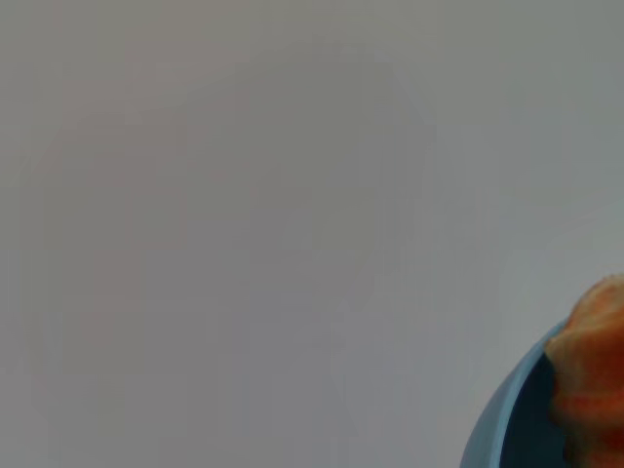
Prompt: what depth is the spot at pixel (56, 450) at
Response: About 23.5 centimetres from the camera.

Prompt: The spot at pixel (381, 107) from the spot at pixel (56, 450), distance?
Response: It comes to 22.3 centimetres.

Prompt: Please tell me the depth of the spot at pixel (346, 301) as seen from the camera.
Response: It's 32.0 centimetres away.

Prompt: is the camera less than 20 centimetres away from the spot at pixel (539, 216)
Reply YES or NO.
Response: NO.

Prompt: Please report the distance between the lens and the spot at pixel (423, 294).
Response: The depth is 35.8 centimetres.

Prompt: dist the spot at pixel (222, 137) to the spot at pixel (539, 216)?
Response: About 26.0 centimetres.

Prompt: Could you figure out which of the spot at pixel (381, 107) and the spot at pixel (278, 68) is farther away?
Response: The spot at pixel (381, 107) is more distant.

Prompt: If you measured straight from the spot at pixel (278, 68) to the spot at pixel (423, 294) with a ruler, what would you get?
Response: Approximately 16.3 centimetres.

